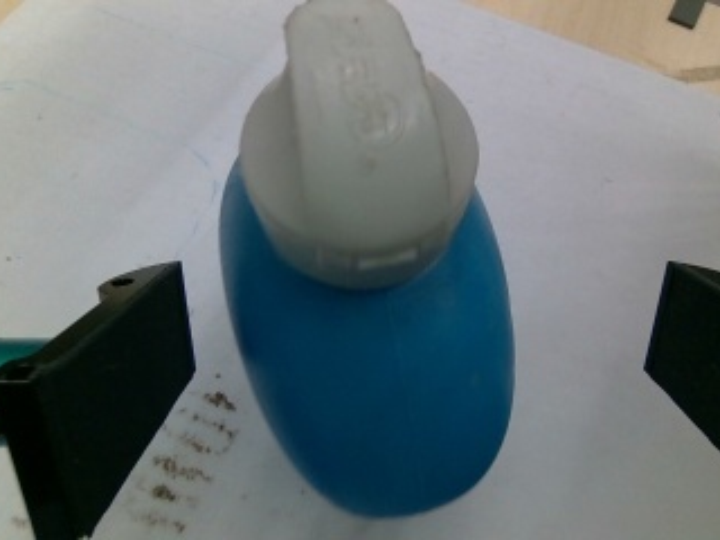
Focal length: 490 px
Along the camera's viewing axis, the bottle seen at (379, 372) is 12.3 cm out.
As far as I can tell, the surface at (563, 442) is 23.2 cm from the camera.
Between the surface at (376, 327) and the surface at (703, 505), the one more in the foreground is the surface at (376, 327).
